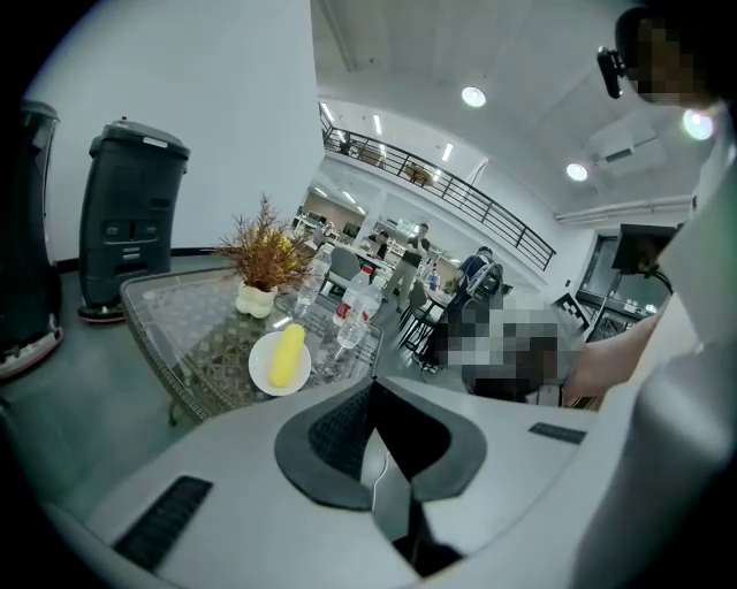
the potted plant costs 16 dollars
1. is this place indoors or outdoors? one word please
indoors
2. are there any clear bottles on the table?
yes, there are
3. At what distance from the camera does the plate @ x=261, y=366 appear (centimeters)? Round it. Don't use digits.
Thirty centimetres
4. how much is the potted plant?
16 dollars
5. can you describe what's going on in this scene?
it's a wide fisheye view of a big indoor space with a glass-topped table holding a plate with a yellow item, some clear bottles and a potted plant. dark machines stand by the wall on the left, and people are around in the background near desks and chairs. there's also an upper level with a railing.
